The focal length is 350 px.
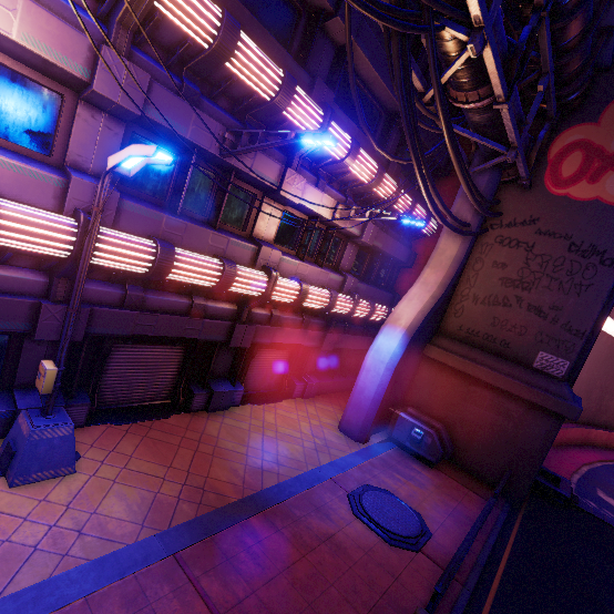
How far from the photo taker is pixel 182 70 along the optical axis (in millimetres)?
7637

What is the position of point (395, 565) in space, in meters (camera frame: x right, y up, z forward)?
(1.86, -5.52, 7.48)

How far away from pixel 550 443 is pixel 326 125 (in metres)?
12.6

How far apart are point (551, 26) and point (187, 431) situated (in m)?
14.4

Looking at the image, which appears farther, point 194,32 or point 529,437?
point 529,437

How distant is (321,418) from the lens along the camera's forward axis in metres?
13.6

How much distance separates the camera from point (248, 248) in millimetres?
10084

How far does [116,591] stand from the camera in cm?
489

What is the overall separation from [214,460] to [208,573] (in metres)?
3.10

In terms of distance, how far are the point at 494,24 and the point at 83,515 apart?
1270 cm

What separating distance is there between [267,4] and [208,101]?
3062mm

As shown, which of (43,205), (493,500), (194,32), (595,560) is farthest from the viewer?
(595,560)

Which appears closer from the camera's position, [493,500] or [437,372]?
[493,500]

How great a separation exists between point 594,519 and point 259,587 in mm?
15000

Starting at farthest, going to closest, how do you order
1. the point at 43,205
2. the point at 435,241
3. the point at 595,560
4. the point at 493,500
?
the point at 435,241, the point at 595,560, the point at 493,500, the point at 43,205

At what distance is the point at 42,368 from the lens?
6.08 meters

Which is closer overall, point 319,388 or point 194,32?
point 194,32

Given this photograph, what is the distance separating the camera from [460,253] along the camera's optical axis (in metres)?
13.7

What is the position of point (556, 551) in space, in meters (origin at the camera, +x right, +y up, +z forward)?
(7.46, -7.35, 10.82)

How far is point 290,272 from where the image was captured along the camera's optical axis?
1177 cm

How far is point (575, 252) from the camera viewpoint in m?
13.0

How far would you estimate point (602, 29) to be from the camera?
11.7 m

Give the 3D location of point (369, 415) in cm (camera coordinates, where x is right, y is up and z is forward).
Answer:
(219, -385, 1258)
